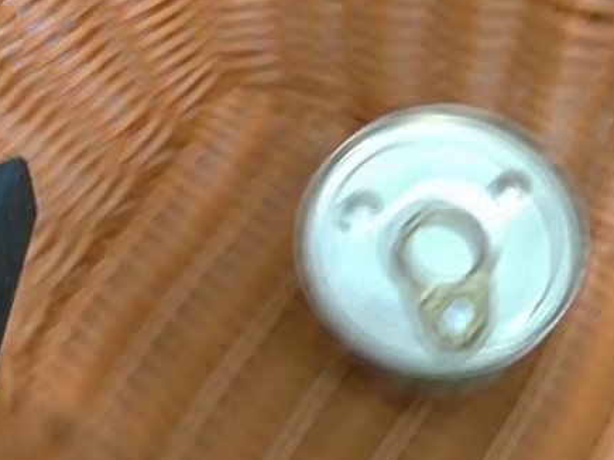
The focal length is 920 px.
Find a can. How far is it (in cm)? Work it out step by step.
Pixel: (445, 239)
Opposite edges: (341, 145), (538, 341)
Size in the image = sqrt((538 - 341)^2 + (341 - 145)^2) = 278 px
True size ≈ 6.9 cm
Distance = focal length * true size / size in the image = 920 * 6.9 / 278 = 22.8 cm
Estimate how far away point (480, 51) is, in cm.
24.3
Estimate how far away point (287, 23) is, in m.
0.272
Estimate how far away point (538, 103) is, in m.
0.246
